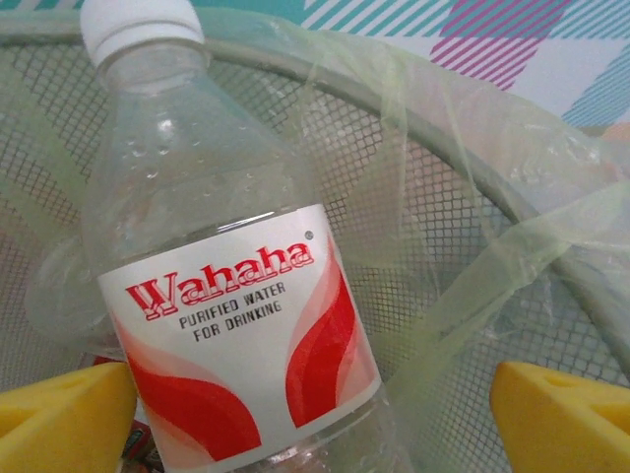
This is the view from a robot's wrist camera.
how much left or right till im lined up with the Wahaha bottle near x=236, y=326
Should be 1.7 cm left.
